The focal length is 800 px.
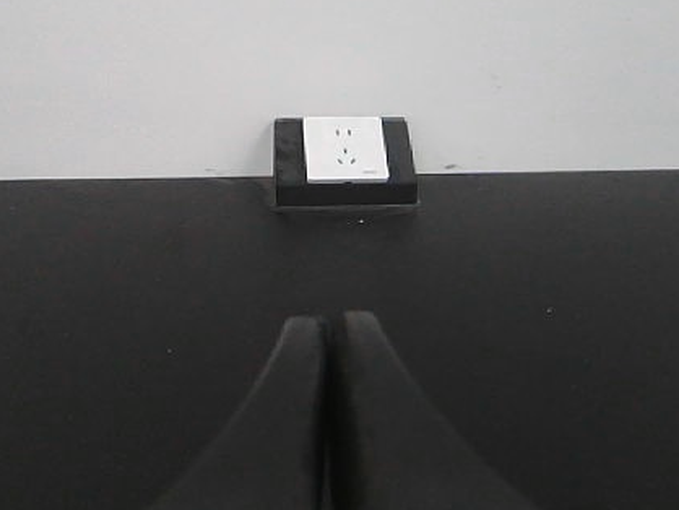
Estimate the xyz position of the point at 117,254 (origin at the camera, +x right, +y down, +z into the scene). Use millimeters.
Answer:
(-197, -1, 716)

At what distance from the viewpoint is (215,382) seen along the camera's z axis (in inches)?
21.71

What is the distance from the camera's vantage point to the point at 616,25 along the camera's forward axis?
85.8 centimetres

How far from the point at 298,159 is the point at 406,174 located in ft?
0.373

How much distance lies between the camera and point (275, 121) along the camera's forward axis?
2.841 ft

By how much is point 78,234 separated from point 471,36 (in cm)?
45.3

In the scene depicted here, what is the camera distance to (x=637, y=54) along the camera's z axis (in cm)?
87.6

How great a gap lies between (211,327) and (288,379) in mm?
524

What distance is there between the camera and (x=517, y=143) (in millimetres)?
912

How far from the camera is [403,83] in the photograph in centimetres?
86.5

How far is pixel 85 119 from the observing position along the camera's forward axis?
2.774 ft

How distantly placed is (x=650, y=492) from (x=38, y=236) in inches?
21.60

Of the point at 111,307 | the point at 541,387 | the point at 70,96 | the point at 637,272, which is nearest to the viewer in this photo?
the point at 541,387

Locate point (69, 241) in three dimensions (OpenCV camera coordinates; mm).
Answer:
(-247, -13, 734)

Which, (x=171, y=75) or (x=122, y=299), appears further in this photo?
(x=171, y=75)

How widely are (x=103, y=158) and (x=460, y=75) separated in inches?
15.83

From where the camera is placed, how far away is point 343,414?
0.327 feet

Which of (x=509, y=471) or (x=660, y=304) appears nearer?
(x=509, y=471)

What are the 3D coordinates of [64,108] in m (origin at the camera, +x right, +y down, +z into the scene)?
(-0.292, -0.156, 0.837)

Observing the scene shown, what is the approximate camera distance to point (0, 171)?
2.828 ft

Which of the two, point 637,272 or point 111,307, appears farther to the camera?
point 637,272

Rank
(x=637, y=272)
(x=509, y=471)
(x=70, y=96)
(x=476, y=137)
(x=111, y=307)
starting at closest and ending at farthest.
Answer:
(x=509, y=471), (x=111, y=307), (x=637, y=272), (x=70, y=96), (x=476, y=137)

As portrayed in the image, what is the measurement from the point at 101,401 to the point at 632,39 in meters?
0.669
